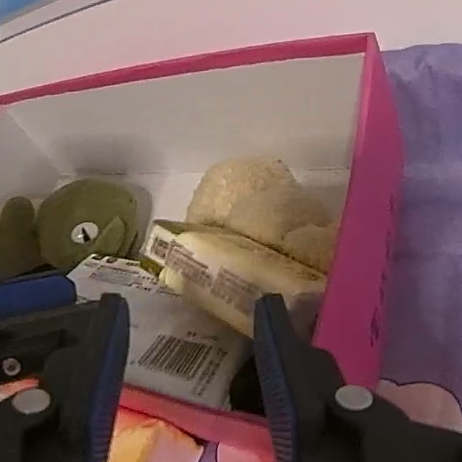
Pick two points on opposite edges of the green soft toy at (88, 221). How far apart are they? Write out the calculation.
Actual size ≈ 6.4 cm
Edges: (37, 234), (137, 209)
Size in pixels = √((137 - 37)² + (234 - 209)²) = 103 px
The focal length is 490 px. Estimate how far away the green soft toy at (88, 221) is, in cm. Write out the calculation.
Depth = focal length × actual size / size in pixels = 490 × 6.4 / 103 = 30.4 cm
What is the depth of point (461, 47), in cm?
25.3
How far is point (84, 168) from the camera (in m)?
0.391
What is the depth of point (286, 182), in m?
0.260
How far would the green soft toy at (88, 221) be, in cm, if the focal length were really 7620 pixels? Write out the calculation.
Depth = focal length × actual size / size in pixels = 7620 × 6.4 / 103 = 473.5 cm
